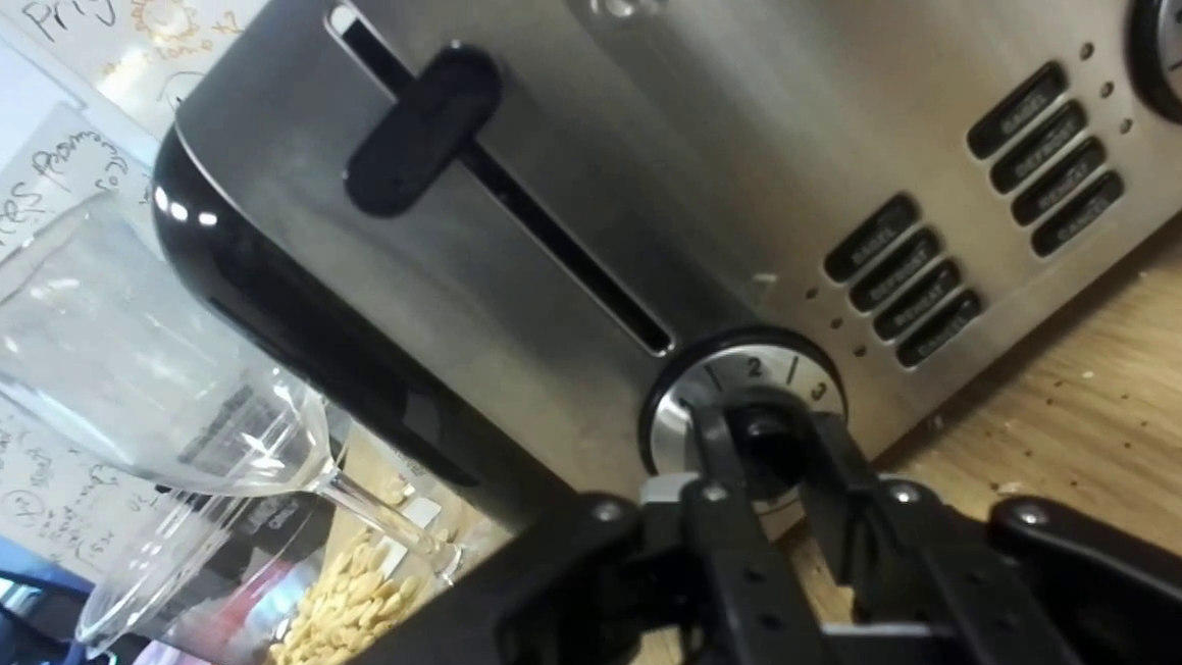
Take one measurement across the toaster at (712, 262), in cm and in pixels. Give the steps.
Actual span: about 22.1 cm
Opposite edges: (171, 262), (1113, 262)
Span in the image = 1113 - 171 = 942 px
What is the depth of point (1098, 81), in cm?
16.6
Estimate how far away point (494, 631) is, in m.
0.09
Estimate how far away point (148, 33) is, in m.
0.87
